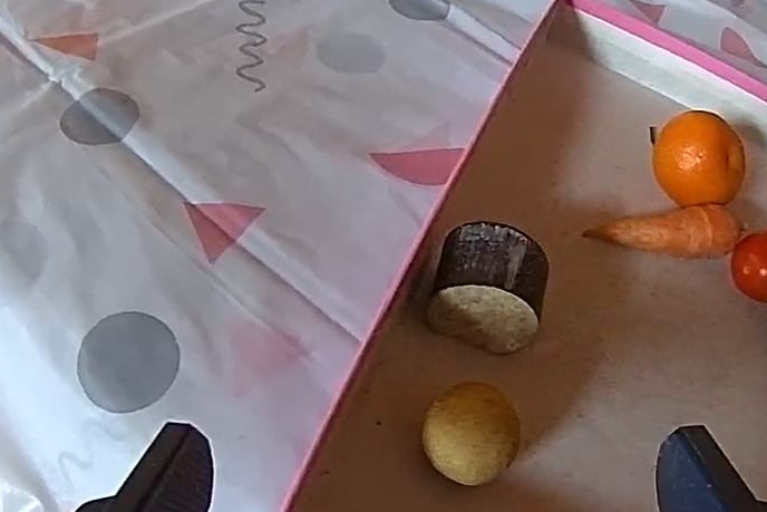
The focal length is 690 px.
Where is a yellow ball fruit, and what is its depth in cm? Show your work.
Pixel: (469, 434)
Endpoints: (434, 470), (506, 398)
Apparent size = √((506 − 434)² + (470 − 398)²) = 102 px
Actual size ≈ 2.6 cm
Distance = focal length × actual size / apparent size = 690 × 2.6 / 102 = 17.6 cm
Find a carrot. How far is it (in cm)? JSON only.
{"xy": [668, 230], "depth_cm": 24.3}
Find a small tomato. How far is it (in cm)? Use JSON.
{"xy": [765, 263], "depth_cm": 23.6}
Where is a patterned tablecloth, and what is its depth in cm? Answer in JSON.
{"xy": [83, 94], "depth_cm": 23.4}
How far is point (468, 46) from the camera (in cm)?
31.5
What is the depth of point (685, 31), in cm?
37.7
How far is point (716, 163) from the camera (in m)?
0.251
